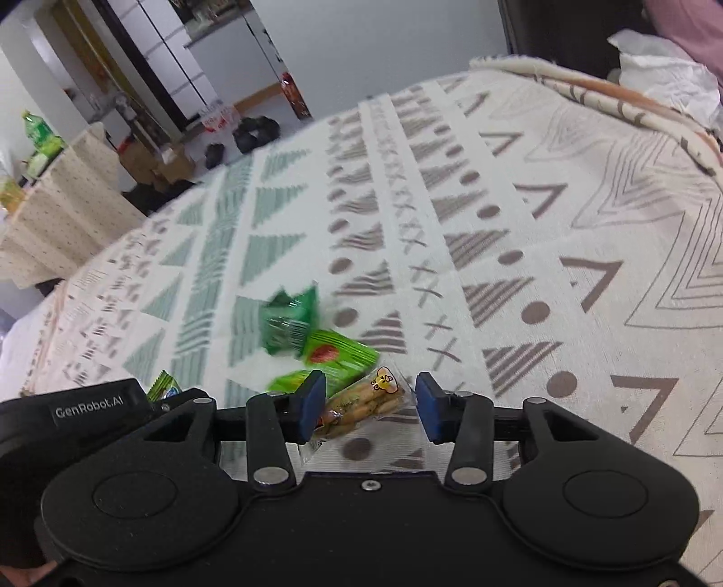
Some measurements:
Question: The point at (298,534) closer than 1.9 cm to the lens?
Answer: no

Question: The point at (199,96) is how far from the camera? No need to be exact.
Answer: about 240 cm

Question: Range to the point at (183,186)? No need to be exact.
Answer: about 141 cm

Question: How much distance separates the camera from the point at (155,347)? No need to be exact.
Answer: about 30 cm

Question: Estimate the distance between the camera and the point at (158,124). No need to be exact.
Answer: about 238 cm

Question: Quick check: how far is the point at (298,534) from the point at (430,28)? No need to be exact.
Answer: about 147 cm

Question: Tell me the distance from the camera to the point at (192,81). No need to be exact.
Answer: about 226 cm

